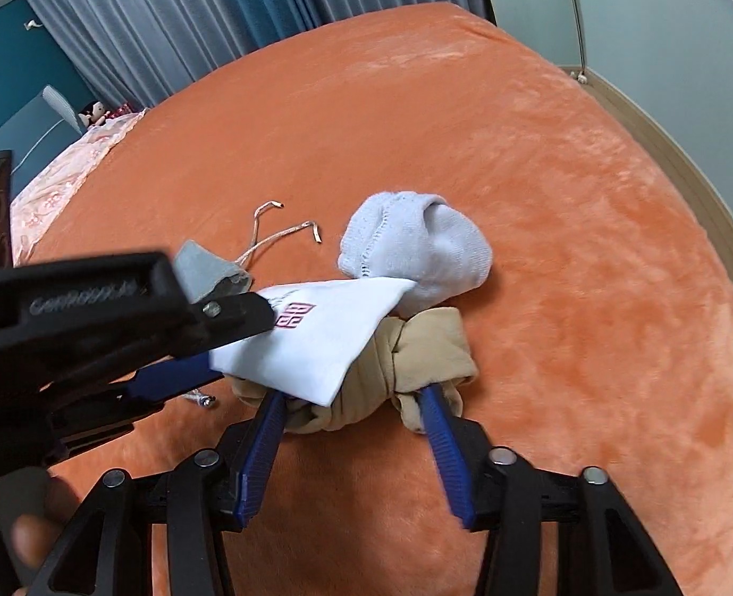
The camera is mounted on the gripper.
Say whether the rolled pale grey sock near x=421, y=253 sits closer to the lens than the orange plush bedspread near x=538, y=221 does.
yes
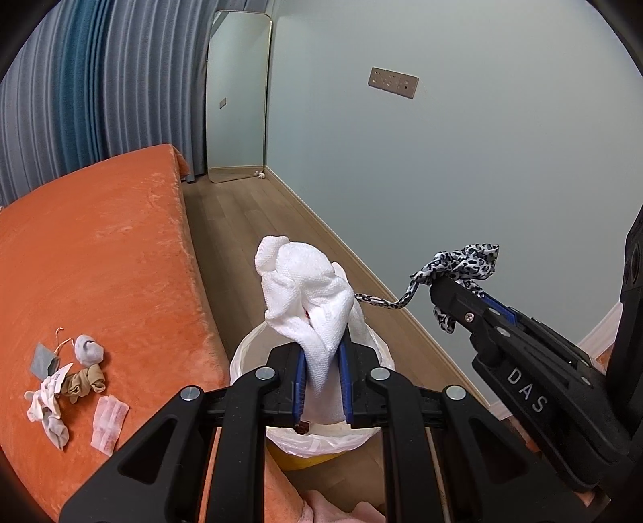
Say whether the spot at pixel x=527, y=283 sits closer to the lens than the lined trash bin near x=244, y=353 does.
no
